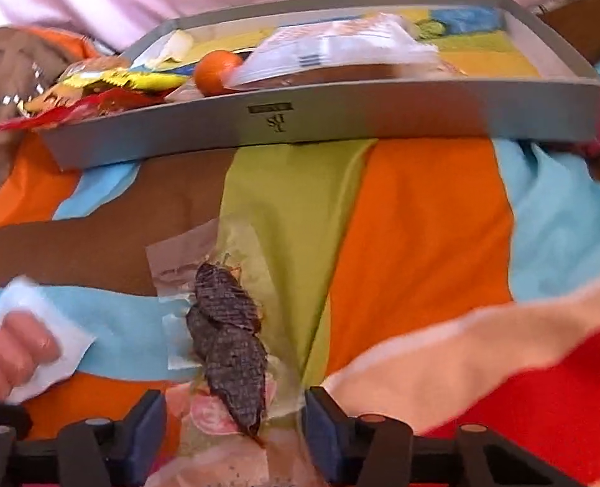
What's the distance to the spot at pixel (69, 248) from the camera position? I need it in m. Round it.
Maybe 0.23 metres.

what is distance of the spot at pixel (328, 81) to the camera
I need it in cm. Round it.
The depth is 22 centimetres.

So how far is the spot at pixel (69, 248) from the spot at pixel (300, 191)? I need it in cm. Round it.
Best guess: 13 centimetres.

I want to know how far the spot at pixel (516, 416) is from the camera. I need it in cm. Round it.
13 centimetres.

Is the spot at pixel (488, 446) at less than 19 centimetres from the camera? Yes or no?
Yes

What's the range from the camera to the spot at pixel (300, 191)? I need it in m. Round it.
0.22 metres from the camera.

